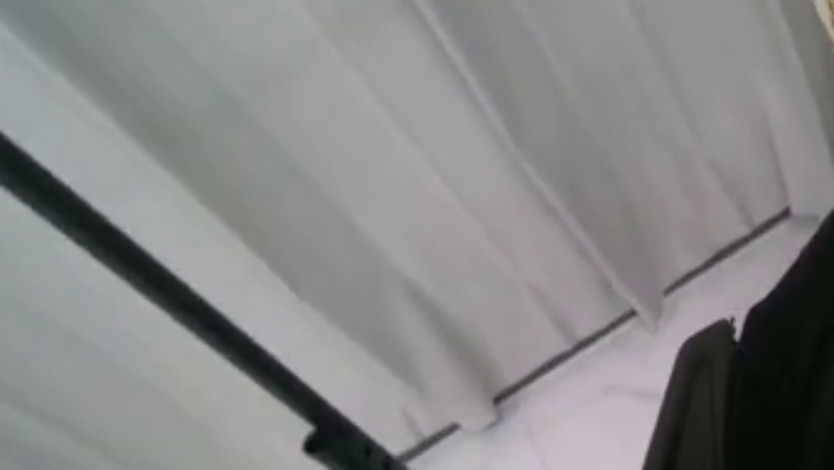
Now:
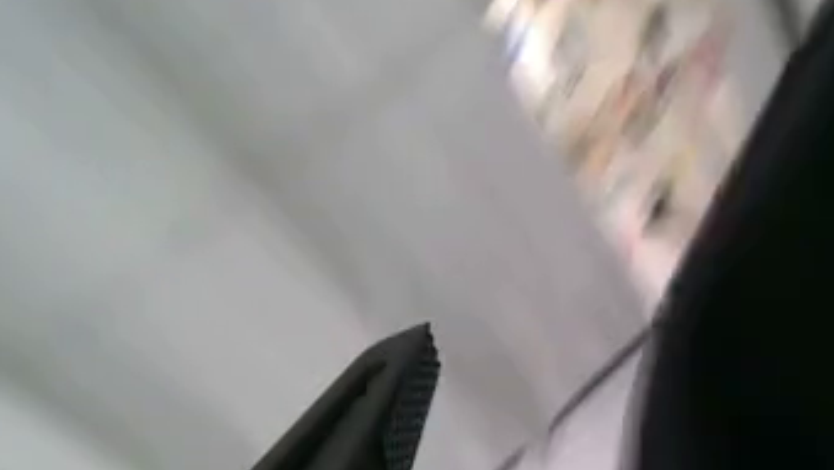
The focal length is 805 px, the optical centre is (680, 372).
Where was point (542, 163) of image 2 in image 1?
[716, 11]
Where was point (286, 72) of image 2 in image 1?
out of view
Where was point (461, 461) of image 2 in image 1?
[573, 308]
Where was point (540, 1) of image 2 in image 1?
out of view
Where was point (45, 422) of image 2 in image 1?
[196, 196]
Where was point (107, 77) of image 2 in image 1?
out of view
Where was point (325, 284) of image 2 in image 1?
[476, 104]
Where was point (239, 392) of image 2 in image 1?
[376, 200]
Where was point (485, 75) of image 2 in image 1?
out of view
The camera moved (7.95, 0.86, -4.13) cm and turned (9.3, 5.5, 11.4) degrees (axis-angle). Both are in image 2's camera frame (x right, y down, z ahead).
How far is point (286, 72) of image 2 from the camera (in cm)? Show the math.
Match in image 1: out of view, so can't triangulate
Estimated depth ≈ 108.4 cm
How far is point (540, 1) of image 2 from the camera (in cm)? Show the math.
Match in image 1: out of view, so can't triangulate
Estimated depth ≈ 48.7 cm
